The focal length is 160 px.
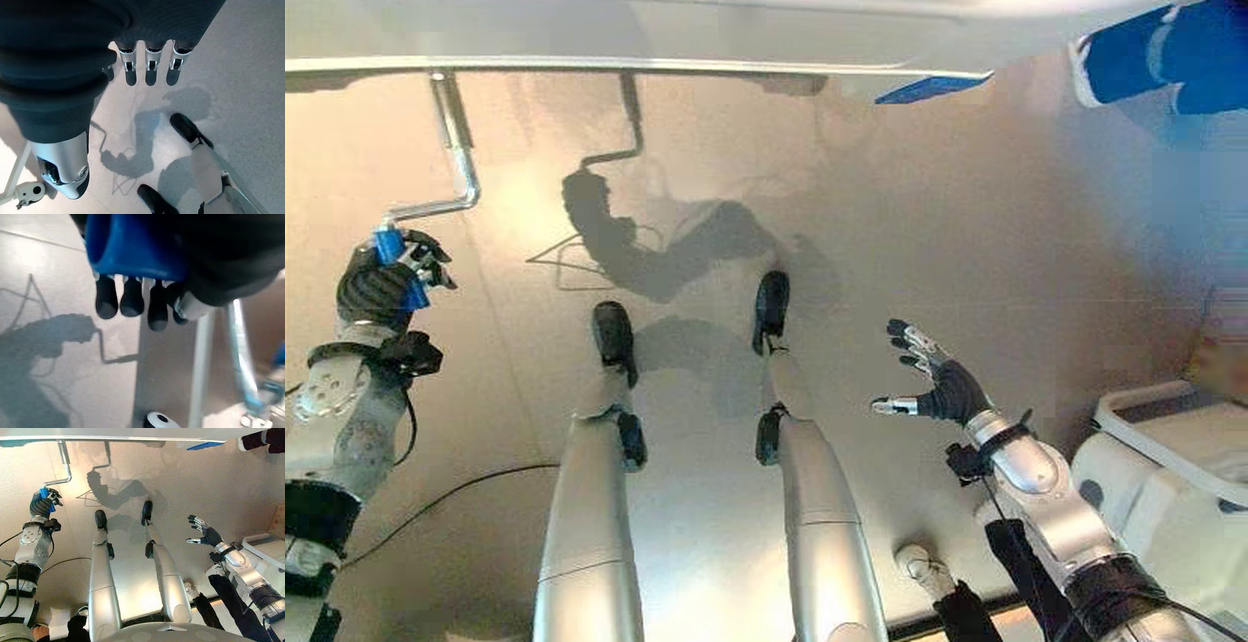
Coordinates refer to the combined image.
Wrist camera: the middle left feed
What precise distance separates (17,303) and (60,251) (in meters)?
0.15

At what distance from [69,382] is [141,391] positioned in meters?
0.25

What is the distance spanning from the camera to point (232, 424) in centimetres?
94.6

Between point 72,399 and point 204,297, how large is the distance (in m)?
0.49

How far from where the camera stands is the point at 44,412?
422 millimetres

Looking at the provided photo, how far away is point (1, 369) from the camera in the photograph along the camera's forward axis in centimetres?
36.9

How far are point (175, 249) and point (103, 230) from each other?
34mm

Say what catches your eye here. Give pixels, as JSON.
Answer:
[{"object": "small black-and-white caster wheel", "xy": [160, 426]}]

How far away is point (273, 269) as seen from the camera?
5.5 centimetres

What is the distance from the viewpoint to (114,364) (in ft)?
1.69

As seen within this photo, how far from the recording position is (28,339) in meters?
0.39

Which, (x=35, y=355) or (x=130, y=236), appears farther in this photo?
(x=35, y=355)

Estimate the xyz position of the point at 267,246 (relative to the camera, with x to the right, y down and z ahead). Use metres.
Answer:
(0.037, -0.022, 0.048)

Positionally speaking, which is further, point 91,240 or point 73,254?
point 73,254

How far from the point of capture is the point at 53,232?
0.40 meters

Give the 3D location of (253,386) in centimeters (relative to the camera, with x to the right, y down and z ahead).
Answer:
(12.3, 7.3, 17.1)

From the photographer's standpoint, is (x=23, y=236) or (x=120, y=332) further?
(x=120, y=332)

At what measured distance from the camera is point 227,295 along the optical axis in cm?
7.1
